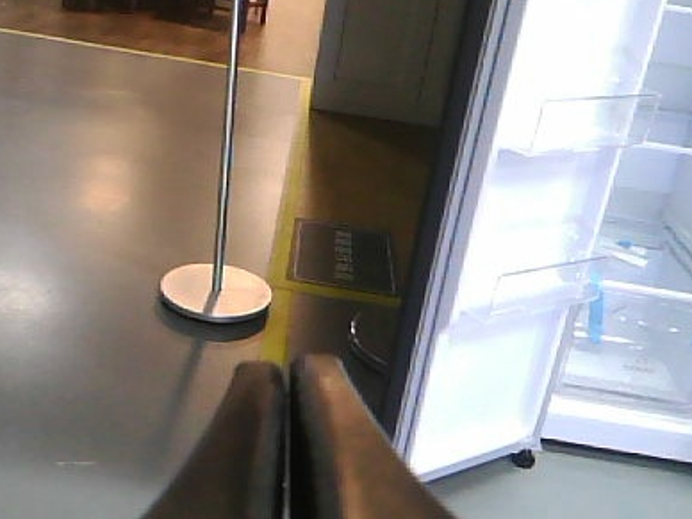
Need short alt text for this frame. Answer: Open fridge beside a pole on a round base
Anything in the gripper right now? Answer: No, it looks empty.
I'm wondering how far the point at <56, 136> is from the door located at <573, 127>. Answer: 2.19 metres.
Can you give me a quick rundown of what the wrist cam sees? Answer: An open fridge stands on the right, with its door swung out and clear bins on the inside of the door. To the left, a metal pole on a round white base sits on a shiny grey floor marked with yellow lines. The dark gripper fingers are at the bottom of the frame.
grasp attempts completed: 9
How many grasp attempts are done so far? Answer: 9 grasp attempts have been completed.
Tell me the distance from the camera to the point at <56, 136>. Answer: 3.04 metres.
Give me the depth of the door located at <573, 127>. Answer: 1.34 metres.
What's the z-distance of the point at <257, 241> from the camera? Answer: 2.50 metres.
